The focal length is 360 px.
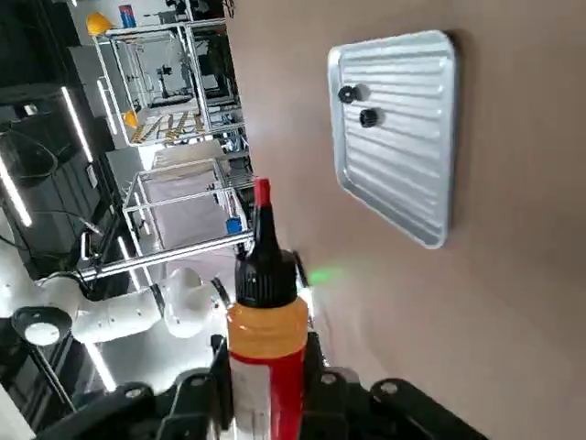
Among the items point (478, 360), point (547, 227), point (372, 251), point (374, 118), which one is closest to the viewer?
point (547, 227)

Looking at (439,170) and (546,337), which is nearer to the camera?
(546,337)

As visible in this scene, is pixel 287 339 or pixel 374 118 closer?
pixel 287 339

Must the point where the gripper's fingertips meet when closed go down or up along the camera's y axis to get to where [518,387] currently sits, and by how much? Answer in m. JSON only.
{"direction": "down", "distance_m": 0.086}

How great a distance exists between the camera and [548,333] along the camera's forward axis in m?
0.259

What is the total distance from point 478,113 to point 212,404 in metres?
0.275

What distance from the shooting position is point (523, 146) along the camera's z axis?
0.797 ft

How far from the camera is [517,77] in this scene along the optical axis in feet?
0.771

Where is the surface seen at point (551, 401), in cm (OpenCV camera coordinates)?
(19.7, 13.8, 27.0)

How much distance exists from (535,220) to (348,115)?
0.297m

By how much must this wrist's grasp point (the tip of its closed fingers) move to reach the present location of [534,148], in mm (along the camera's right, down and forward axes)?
(169, -104, 80)

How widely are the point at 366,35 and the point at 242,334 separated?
1.299 ft

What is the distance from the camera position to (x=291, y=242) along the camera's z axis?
3.667 feet

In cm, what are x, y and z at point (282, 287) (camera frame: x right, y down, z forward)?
(-0.4, 2.1, 11.6)

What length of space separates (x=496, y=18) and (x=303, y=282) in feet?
2.795

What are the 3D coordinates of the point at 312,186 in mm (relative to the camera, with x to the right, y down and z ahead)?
(39, -74, 750)

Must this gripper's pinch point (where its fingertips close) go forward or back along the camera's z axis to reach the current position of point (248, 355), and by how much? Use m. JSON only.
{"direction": "back", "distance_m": 0.041}

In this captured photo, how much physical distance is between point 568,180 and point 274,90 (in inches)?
30.21

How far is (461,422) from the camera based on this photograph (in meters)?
0.087

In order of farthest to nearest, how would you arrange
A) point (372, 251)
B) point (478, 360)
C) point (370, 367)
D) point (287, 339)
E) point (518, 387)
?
point (370, 367) → point (372, 251) → point (478, 360) → point (518, 387) → point (287, 339)

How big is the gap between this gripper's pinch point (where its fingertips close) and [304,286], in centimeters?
87.6

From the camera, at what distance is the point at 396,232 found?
0.445 metres

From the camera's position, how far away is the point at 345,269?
665mm

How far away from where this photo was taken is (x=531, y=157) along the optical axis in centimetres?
23.9

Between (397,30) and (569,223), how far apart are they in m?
0.238

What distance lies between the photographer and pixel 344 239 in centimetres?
63.4

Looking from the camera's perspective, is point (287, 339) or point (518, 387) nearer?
point (287, 339)
